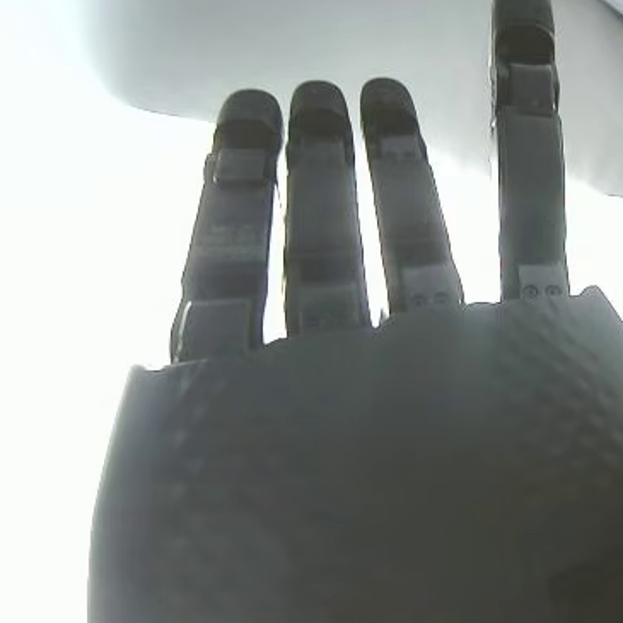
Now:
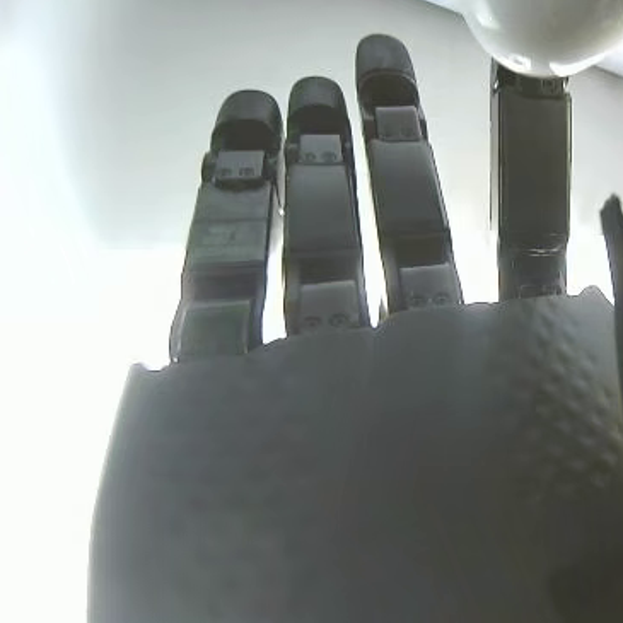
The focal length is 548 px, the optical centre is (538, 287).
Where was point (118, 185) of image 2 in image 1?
[156, 60]
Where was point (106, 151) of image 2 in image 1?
[149, 22]
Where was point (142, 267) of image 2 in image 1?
[167, 151]
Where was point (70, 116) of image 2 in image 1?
out of view
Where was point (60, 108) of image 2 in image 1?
out of view
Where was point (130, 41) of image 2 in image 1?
out of view
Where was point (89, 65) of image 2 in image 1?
out of view
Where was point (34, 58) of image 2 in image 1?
out of view
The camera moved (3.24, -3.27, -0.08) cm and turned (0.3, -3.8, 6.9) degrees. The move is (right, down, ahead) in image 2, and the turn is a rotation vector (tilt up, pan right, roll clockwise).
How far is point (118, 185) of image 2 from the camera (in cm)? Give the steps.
Match in image 1: (156, 60)
Lens distortion: too large to triangulate
Depth by eye ≈ 25.4 cm
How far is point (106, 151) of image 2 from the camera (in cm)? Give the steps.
Match in image 1: (149, 22)
Lens distortion: too large to triangulate
Depth by eye ≈ 24.8 cm
